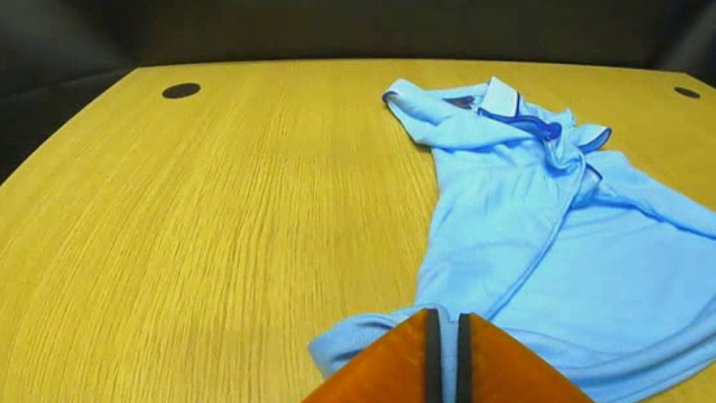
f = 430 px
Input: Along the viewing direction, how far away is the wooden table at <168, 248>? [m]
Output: 0.271 m
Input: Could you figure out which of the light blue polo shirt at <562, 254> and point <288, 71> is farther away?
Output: point <288, 71>
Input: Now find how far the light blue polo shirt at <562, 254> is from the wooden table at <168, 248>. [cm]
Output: 26.6 cm
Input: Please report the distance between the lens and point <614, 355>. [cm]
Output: 17.9 cm
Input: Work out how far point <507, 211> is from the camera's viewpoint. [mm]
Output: 270 mm
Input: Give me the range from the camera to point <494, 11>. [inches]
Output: 22.2 in
